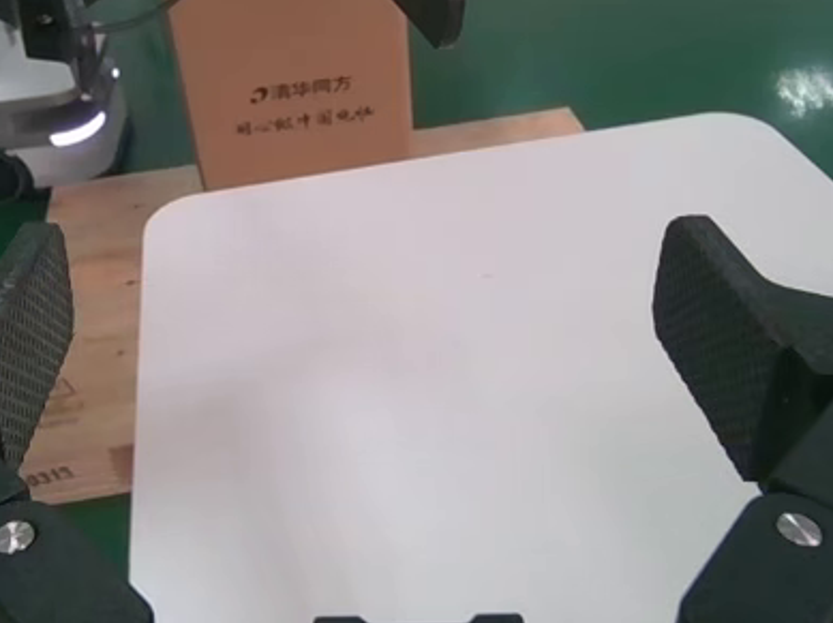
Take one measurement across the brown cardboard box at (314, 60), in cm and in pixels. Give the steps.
Physical span ~ 38.1 cm
Opposite edges: (182, 82), (404, 46)
Span in the image = sqrt((404 - 182)**2 + (82 - 46)**2) = 225 px
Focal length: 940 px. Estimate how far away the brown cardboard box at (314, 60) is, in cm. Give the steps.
Distance = focal length * physical span / span in the image = 940 * 38.1 / 225 = 159.2 cm
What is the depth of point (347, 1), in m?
1.525
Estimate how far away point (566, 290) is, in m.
0.692
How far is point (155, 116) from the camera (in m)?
2.556
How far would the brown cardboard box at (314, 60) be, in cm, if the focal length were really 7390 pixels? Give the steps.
Distance = focal length * physical span / span in the image = 7390 * 38.1 / 225 = 1251.4 cm
